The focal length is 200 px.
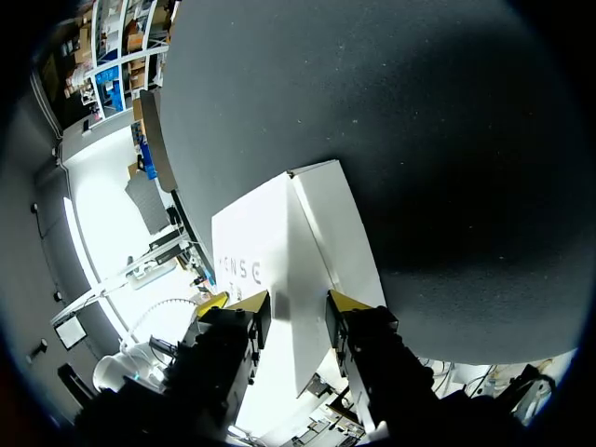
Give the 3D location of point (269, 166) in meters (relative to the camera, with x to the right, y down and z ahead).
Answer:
(-0.029, -0.054, 0.177)

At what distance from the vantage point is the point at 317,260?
109 millimetres

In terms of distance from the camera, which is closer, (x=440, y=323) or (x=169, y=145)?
(x=440, y=323)

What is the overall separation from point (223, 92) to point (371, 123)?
0.591ft

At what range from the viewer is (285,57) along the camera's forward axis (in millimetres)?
105

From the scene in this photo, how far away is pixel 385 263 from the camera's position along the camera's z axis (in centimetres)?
12.7

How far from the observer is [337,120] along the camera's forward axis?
0.351 feet

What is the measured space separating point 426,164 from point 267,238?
98 mm

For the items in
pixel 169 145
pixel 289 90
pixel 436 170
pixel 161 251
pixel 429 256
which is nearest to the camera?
pixel 436 170

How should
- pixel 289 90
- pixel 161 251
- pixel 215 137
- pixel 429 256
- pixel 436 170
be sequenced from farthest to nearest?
pixel 161 251 → pixel 215 137 → pixel 289 90 → pixel 429 256 → pixel 436 170

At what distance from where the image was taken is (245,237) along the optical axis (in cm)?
14.3

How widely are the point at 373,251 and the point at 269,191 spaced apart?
0.268 ft

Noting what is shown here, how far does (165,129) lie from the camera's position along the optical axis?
52.8cm

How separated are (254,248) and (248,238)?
12 millimetres

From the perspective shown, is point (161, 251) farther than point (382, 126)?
Yes

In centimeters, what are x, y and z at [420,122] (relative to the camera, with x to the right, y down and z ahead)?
(5.9, -4.9, 7.3)

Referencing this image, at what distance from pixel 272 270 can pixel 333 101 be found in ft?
0.36

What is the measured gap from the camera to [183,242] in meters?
1.25

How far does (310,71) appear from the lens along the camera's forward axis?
100mm

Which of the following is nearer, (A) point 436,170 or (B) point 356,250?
(A) point 436,170

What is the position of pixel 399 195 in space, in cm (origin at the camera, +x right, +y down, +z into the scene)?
(5.6, -1.6, 10.0)

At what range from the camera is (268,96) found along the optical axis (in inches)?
5.37

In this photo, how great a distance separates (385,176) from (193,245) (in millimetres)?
1415
